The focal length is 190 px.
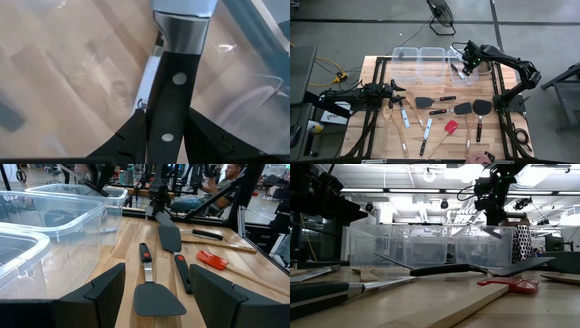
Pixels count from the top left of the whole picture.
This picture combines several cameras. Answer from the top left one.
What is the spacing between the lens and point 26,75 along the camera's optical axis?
260 millimetres

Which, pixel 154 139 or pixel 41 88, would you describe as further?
pixel 41 88

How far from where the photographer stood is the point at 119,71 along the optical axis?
262mm

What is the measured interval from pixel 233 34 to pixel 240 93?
83 mm

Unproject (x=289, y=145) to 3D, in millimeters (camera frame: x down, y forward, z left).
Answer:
(91, 266, -207)

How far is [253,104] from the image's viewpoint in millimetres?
264

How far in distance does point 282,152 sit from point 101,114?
10.30 inches

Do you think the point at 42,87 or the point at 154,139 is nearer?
the point at 154,139

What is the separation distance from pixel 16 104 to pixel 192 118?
0.26 meters

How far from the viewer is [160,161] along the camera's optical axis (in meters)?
0.10

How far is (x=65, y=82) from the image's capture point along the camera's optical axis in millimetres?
262

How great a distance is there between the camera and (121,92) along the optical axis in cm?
26.3

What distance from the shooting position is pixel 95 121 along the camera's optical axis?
0.26m

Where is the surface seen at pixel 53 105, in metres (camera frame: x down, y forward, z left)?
(0.032, 0.262, 0.125)

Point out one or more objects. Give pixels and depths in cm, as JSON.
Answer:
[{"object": "black-handled knife", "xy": [173, 100], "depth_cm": 8.4}]

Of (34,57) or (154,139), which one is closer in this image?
(154,139)

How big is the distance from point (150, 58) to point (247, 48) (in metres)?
0.14

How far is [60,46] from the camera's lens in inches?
10.23
